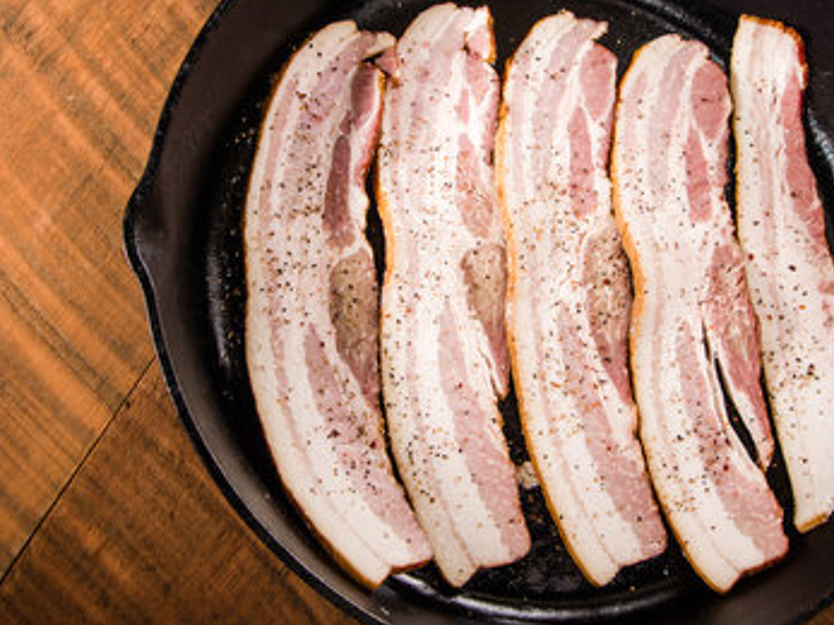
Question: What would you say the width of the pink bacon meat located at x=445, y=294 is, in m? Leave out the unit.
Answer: 0.045

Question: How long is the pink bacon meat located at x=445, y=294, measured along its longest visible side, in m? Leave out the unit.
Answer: 0.215

